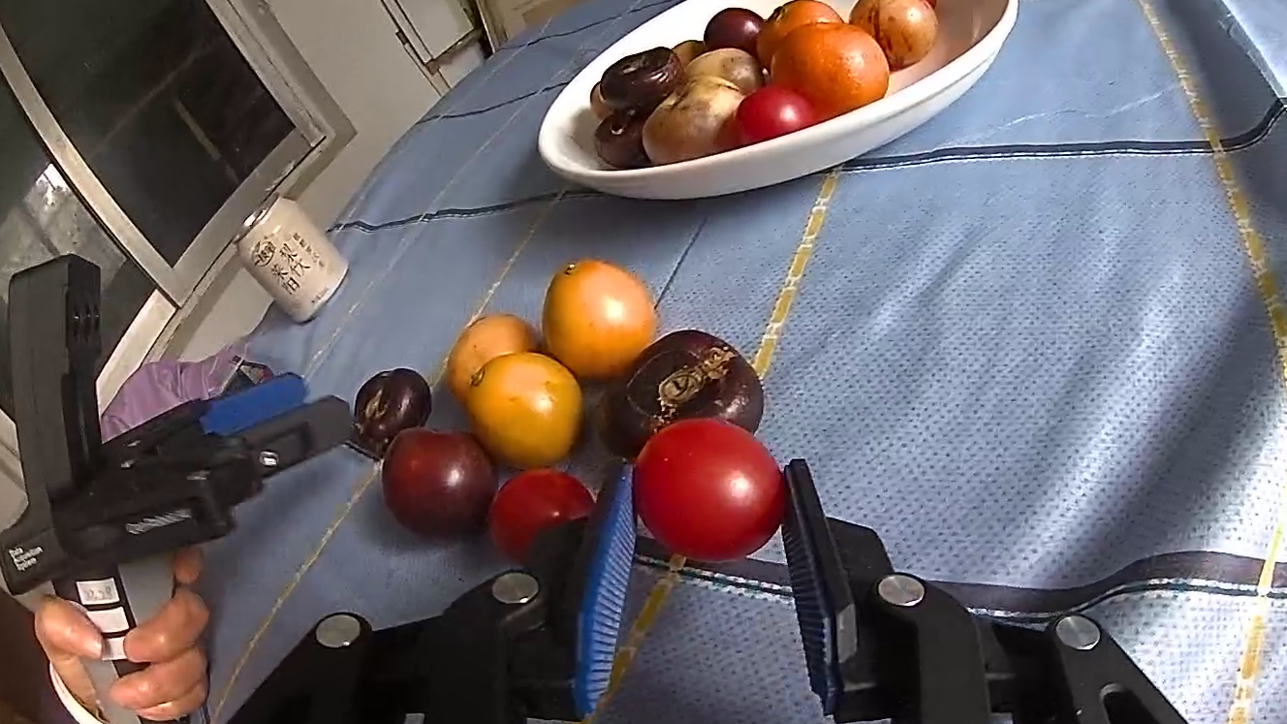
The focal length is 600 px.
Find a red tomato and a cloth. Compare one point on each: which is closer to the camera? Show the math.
Red tomato: at (707, 487), depth: about 11.0 cm
Cloth: at (1095, 297), depth: about 14.7 cm
Compare the depths: 11.0 < 14.7
Answer: red tomato
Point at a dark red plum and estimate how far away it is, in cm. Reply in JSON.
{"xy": [438, 478], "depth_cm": 16.5}
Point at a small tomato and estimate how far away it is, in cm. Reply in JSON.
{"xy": [533, 507], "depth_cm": 14.9}
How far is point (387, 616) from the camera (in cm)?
16.9
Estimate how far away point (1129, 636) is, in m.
0.081
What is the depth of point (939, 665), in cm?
6.2
